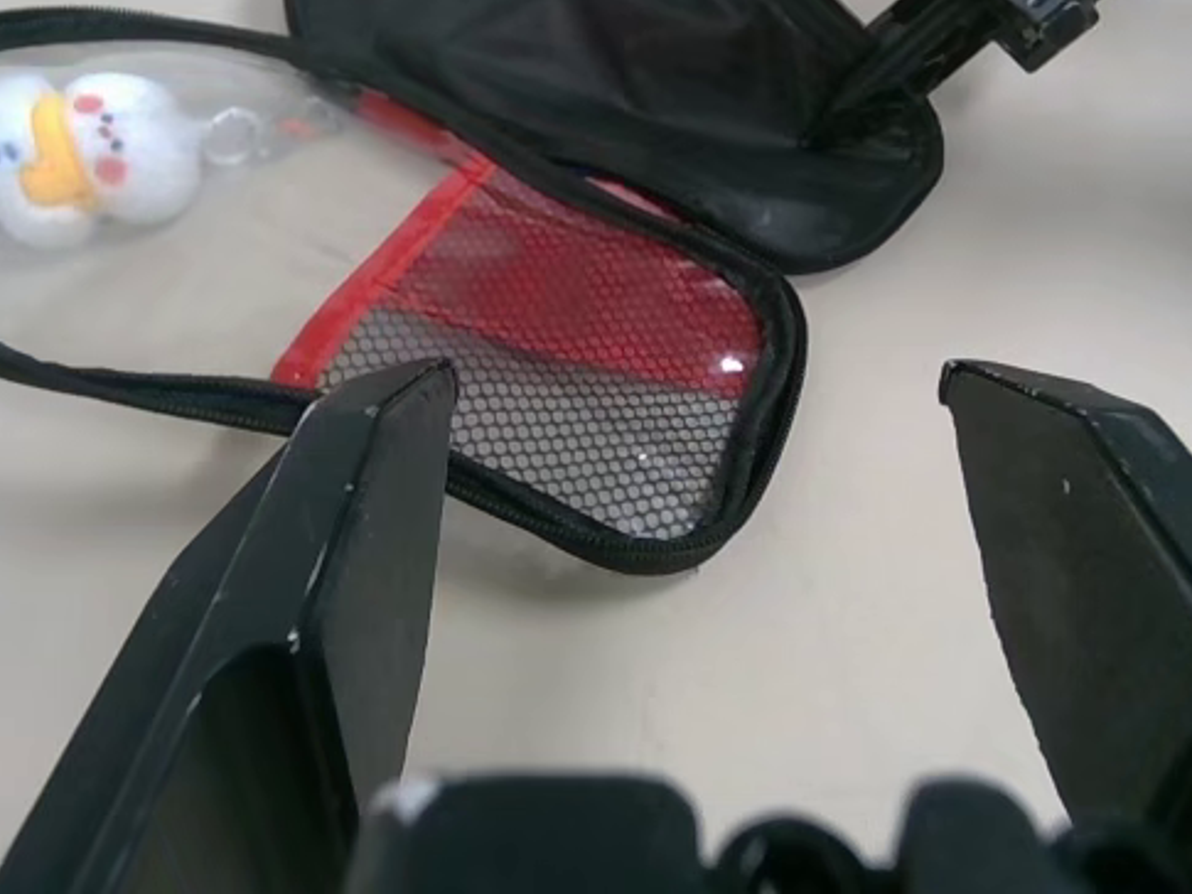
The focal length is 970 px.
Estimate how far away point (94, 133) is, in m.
0.272
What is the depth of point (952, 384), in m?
0.108
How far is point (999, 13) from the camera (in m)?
0.289
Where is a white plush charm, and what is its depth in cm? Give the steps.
Pixel: (47, 163)
Edges: (73, 79), (73, 244)
Apparent span = 244 − 79 = 165 px
True span ≈ 4.9 cm
Depth = focal length × true span / apparent span = 970 × 4.9 / 165 = 28.8 cm
